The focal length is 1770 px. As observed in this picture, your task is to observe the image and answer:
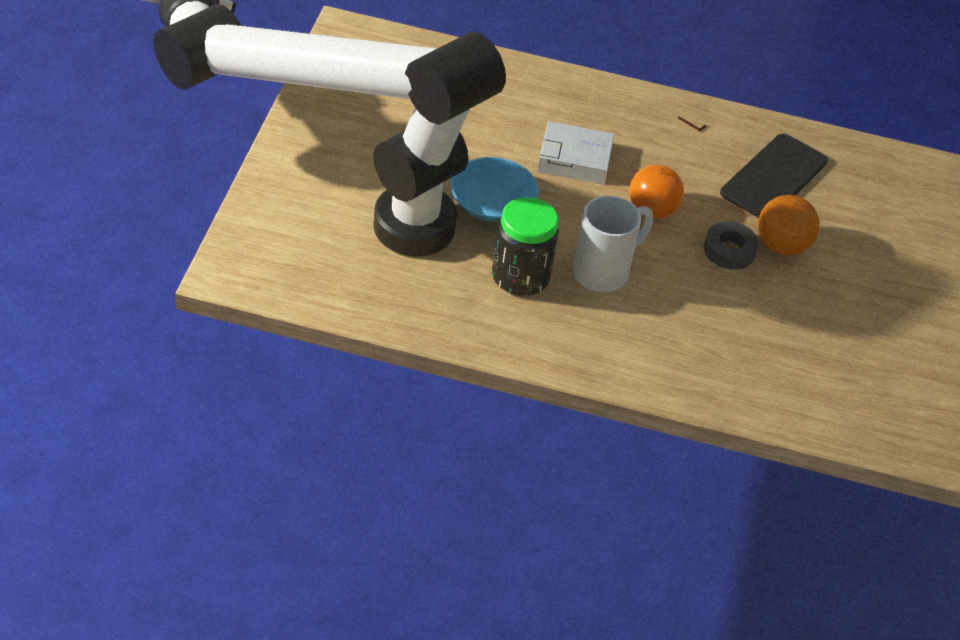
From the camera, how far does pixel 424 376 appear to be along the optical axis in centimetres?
302.6

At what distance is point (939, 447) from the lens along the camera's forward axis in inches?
79.31

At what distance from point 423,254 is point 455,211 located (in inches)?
2.66

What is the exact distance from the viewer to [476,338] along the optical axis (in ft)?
6.755

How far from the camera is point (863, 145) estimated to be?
2357 mm

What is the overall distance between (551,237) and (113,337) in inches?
47.41

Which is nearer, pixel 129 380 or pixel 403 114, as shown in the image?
pixel 403 114

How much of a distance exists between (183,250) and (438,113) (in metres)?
1.332

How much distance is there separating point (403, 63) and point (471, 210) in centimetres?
26.7

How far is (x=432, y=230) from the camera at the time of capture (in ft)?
6.961

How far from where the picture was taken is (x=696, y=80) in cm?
363.3

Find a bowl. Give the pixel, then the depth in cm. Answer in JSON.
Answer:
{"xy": [492, 186], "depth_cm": 222.9}

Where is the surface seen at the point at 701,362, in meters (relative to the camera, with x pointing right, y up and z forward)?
(0.259, -0.050, 2.067)

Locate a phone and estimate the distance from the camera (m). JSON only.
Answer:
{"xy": [774, 174], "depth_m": 2.289}

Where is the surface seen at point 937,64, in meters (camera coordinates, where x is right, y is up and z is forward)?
(0.969, 0.541, 3.746)

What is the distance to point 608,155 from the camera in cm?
225.6

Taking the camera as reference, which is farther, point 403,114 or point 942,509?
point 942,509

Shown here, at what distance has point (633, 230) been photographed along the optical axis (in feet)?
6.782

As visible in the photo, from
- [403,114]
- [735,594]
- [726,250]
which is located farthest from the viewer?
[735,594]
